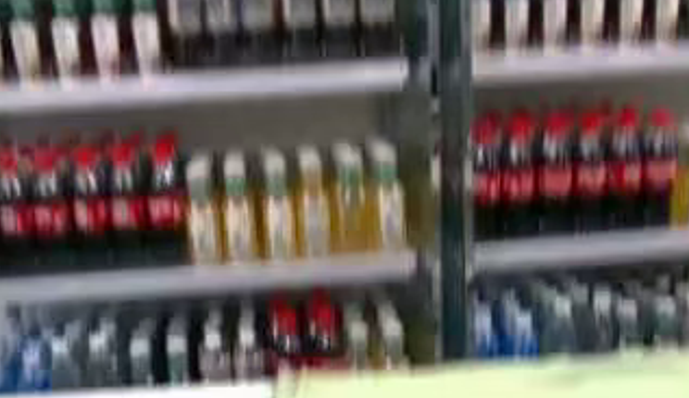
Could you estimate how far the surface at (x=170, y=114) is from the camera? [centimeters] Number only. 132.6
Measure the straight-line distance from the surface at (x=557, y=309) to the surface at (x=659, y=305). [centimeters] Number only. 16.6
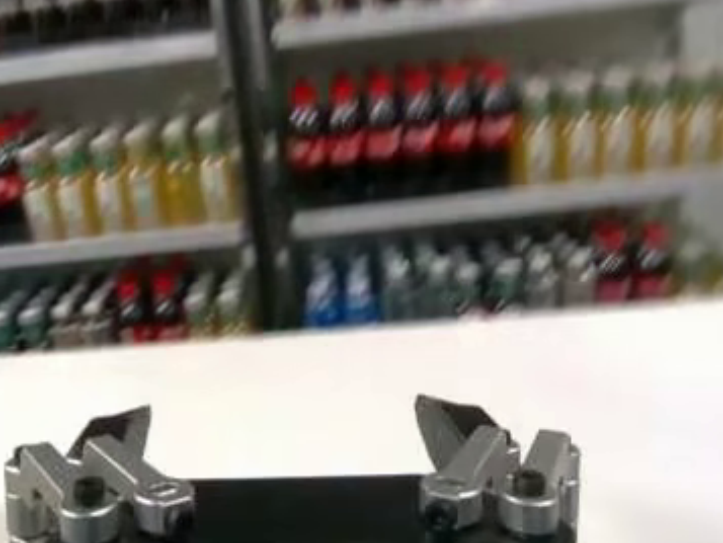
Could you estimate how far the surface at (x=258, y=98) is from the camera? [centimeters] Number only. 116.8
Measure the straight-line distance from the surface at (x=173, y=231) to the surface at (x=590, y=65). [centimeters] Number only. 99.7
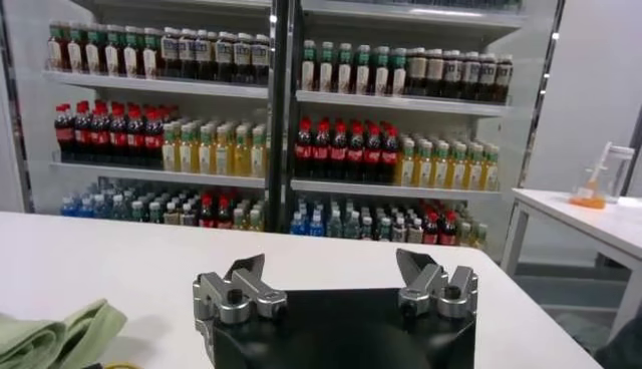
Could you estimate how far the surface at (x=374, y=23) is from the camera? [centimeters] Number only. 140.0
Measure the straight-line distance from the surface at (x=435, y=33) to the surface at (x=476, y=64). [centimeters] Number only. 30.6
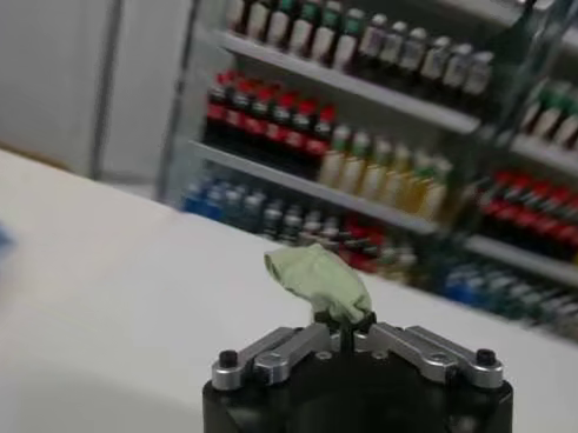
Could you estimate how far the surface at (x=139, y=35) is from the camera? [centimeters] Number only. 190.1
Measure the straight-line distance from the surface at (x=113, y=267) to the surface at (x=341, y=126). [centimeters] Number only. 109.4
